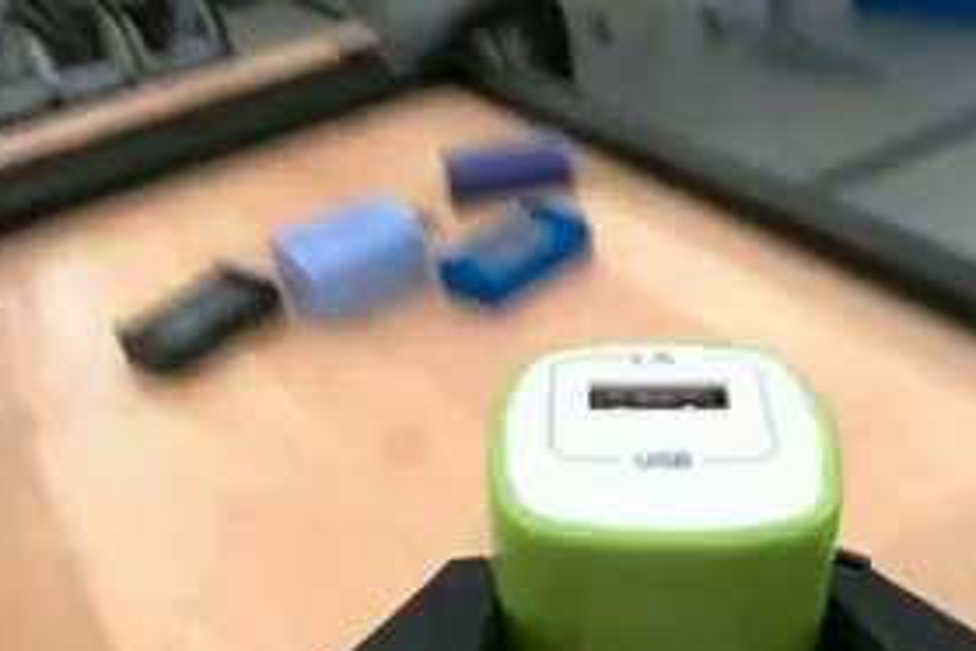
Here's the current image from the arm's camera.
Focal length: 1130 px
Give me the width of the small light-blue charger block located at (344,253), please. 6.2 cm
